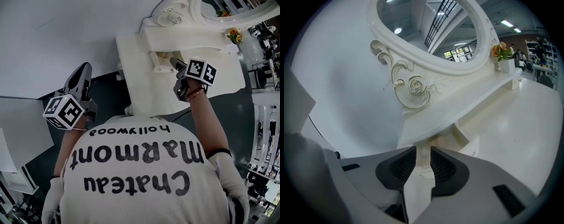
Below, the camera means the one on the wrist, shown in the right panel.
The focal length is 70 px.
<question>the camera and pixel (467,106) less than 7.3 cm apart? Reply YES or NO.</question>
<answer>NO.</answer>
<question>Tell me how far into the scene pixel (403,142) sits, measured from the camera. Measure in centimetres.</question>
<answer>18.2 cm.</answer>
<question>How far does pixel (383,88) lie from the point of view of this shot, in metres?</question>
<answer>0.243 m.</answer>
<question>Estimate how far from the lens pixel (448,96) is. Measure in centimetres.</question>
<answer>26.0 cm.</answer>
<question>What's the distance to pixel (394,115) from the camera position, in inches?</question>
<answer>12.0 in.</answer>
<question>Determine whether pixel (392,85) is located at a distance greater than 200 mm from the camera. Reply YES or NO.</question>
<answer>YES.</answer>
